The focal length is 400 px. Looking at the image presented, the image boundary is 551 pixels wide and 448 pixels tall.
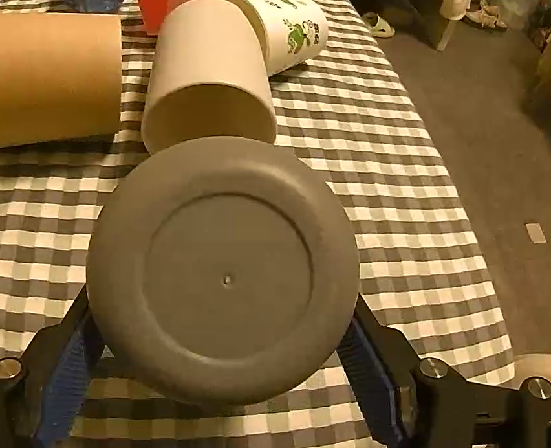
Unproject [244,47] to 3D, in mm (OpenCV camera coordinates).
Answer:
(-15, -96, 202)

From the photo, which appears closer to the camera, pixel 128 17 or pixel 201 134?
pixel 201 134

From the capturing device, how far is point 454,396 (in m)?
0.07

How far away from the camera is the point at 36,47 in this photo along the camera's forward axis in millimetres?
155

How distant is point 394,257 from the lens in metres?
0.23

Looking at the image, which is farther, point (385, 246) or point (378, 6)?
point (378, 6)

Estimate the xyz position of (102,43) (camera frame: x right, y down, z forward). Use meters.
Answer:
(-0.086, -0.090, 0.172)

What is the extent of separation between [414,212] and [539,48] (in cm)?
260.8

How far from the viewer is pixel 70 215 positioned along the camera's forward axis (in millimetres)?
192

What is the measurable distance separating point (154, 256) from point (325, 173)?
180 millimetres

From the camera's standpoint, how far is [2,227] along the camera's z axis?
17.6 cm

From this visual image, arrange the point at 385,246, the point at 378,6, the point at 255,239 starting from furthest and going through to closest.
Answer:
the point at 378,6
the point at 385,246
the point at 255,239

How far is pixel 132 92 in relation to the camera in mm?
251

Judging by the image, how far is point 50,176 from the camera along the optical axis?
0.661 feet

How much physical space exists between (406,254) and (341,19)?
0.882 ft

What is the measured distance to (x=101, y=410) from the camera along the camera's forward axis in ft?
0.48

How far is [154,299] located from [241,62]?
14.8cm

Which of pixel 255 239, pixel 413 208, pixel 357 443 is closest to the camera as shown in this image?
pixel 255 239

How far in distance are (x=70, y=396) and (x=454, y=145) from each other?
1256 mm

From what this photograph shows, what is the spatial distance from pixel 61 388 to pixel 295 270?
5.8 cm

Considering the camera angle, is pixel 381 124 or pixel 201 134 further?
pixel 381 124

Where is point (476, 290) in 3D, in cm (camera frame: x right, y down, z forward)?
(12.8, 4.3, 22.7)

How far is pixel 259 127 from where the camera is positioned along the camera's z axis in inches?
7.57
